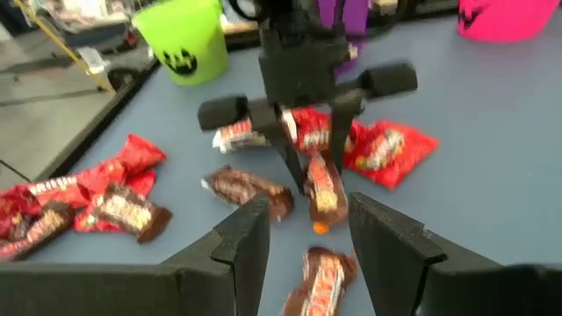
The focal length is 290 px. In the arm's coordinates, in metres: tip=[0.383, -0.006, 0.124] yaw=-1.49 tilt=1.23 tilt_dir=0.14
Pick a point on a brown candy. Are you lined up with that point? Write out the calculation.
Brown candy: at (325, 191)
Spot straight below the gripper: below the picture
Offset right in the picture ~ 0.008 m
Offset up in the picture ~ 0.095 m
Picture right, in the arm's axes = (cos(yaw), sin(yaw)) = (cos(-1.49), sin(-1.49)) = (0.081, -0.997)
Picture up, in the arm's axes = (-sin(yaw), cos(yaw)) = (0.997, 0.081)
Move = offset right * picture right + offset up * picture up = 0.008 * (0.081, -0.997) + 0.095 * (0.997, 0.081) = (0.095, 0.000) m
New position = tip + move = (0.383, -0.006) + (0.095, 0.000) = (0.478, -0.006) m
Distance to move = sqrt(0.095**2 + 0.000**2) = 0.095 m
Lined up (within 0.02 m)? 0.095 >= 0.02, so no
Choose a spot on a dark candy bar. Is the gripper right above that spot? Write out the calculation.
Dark candy bar: at (54, 223)
Spot straight below the gripper: below the picture
Offset right in the picture ~ -0.273 m
Offset up in the picture ~ 0.112 m
Picture right, in the arm's axes = (cos(yaw), sin(yaw)) = (cos(-1.49), sin(-1.49)) = (0.081, -0.997)
Picture up, in the arm's axes = (-sin(yaw), cos(yaw)) = (0.997, 0.081)
Move = offset right * picture right + offset up * picture up = -0.273 * (0.081, -0.997) + 0.112 * (0.997, 0.081) = (0.090, 0.281) m
New position = tip + move = (0.383, -0.006) + (0.090, 0.281) = (0.473, 0.275) m
Distance to move = sqrt(0.090**2 + 0.281**2) = 0.295 m
Lined up (within 0.02 m)? 0.295 >= 0.02, so no
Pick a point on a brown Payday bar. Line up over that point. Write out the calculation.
Brown Payday bar: at (124, 207)
Spot straight below the gripper: below the picture
Offset right in the picture ~ -0.195 m
Offset up in the picture ~ 0.121 m
Picture right, in the arm's axes = (cos(yaw), sin(yaw)) = (cos(-1.49), sin(-1.49)) = (0.081, -0.997)
Picture up, in the arm's axes = (-sin(yaw), cos(yaw)) = (0.997, 0.081)
Move = offset right * picture right + offset up * picture up = -0.195 * (0.081, -0.997) + 0.121 * (0.997, 0.081) = (0.105, 0.204) m
New position = tip + move = (0.383, -0.006) + (0.105, 0.204) = (0.488, 0.198) m
Distance to move = sqrt(0.105**2 + 0.204**2) = 0.229 m
Lined up before the move (within 0.02 m)? 0.229 >= 0.02, so no
